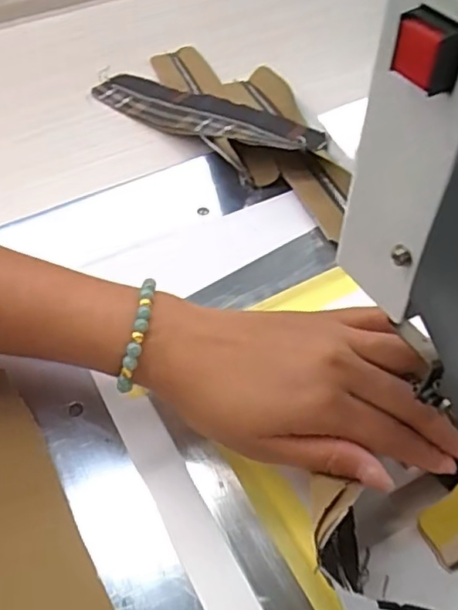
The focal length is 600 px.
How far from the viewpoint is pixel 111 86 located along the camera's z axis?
592mm

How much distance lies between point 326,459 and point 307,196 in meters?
0.250

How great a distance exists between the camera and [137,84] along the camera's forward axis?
0.604m

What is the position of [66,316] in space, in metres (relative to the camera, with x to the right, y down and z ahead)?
(-0.085, 0.006, 0.306)

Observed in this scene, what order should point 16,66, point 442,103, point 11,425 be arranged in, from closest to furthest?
point 442,103
point 11,425
point 16,66

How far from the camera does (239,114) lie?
51.9 cm

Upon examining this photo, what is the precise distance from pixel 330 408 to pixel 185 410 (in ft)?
0.235

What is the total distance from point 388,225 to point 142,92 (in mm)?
434

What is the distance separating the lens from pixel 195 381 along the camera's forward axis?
297 mm

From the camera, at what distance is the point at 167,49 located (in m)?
0.644

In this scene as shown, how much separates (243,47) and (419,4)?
540mm

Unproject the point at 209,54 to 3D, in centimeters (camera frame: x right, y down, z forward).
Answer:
(-2.2, -28.4, 66.1)

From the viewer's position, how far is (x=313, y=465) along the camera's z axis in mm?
293

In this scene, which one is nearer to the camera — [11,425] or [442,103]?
[442,103]

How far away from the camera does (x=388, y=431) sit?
0.300 metres

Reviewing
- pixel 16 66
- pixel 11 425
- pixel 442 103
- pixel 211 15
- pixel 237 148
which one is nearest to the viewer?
pixel 442 103

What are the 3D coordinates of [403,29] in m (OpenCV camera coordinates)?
(0.049, -0.078, 0.170)

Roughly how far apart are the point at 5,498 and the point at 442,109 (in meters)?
0.270

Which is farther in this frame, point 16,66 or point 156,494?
point 16,66

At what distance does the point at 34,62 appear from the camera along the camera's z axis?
0.658m

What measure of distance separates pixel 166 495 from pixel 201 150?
12.01 inches

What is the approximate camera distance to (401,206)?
0.212m
